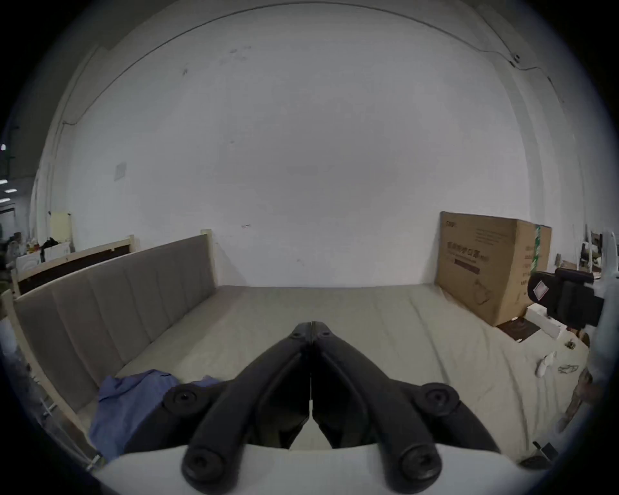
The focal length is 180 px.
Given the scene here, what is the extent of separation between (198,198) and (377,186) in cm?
112.9

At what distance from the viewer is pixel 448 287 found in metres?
0.91

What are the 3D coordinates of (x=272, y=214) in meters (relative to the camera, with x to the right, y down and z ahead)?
(-0.218, -0.199, 1.051)

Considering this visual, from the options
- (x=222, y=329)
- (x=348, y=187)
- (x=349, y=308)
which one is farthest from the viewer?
(x=348, y=187)

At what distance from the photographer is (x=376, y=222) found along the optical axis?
1.04m

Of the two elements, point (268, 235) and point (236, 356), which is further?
point (268, 235)

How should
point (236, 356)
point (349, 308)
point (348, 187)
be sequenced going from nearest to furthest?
point (236, 356), point (349, 308), point (348, 187)

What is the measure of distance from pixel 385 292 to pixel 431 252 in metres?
0.44

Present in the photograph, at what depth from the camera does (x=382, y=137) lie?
927mm

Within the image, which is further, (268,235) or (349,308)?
(268,235)

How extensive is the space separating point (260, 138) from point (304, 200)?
478mm

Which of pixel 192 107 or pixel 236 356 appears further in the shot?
pixel 192 107

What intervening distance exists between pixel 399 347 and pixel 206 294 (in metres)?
1.04

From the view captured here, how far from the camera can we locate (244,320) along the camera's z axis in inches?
29.24

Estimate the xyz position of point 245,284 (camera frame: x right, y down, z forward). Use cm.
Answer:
(-41.9, 23.9, 114.3)

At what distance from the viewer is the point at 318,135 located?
0.95m

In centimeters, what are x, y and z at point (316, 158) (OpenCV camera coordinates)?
(4.1, -51.7, 97.6)

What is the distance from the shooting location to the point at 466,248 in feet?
2.50

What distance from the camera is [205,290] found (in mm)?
963

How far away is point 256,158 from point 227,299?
840 millimetres

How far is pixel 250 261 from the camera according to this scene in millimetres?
1111

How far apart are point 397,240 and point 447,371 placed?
81.1 centimetres

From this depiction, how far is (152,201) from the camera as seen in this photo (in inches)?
40.68
